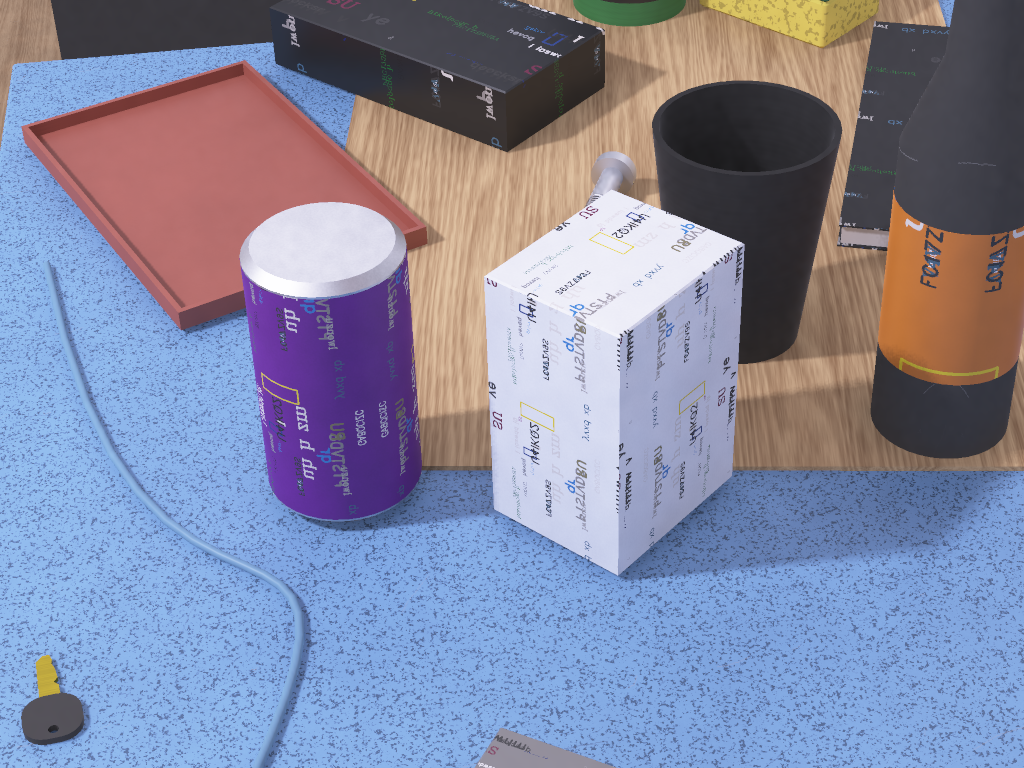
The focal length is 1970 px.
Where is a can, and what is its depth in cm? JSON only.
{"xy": [333, 359], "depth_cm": 77.2}
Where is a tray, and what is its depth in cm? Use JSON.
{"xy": [200, 180], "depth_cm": 104.5}
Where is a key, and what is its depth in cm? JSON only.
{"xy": [51, 709], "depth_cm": 74.6}
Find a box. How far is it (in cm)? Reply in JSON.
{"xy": [447, 60], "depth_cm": 107.2}
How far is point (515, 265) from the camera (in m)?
0.76
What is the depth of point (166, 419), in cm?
89.1
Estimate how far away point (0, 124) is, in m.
2.81
